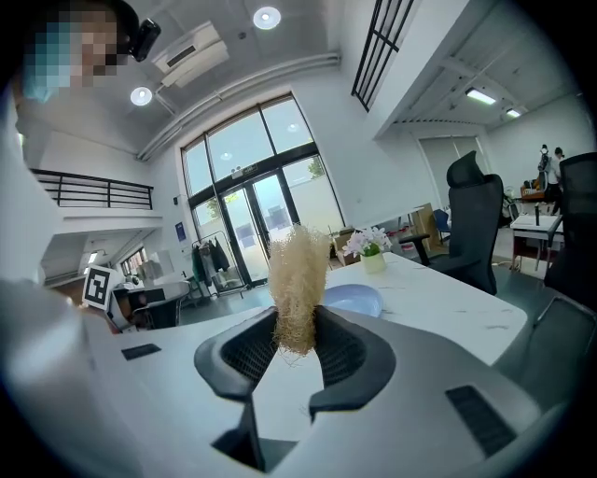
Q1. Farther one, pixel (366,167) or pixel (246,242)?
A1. pixel (246,242)

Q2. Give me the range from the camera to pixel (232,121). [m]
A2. 2.97 m

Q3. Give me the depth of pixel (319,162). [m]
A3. 2.89 m

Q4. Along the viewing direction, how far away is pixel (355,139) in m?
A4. 2.43 m

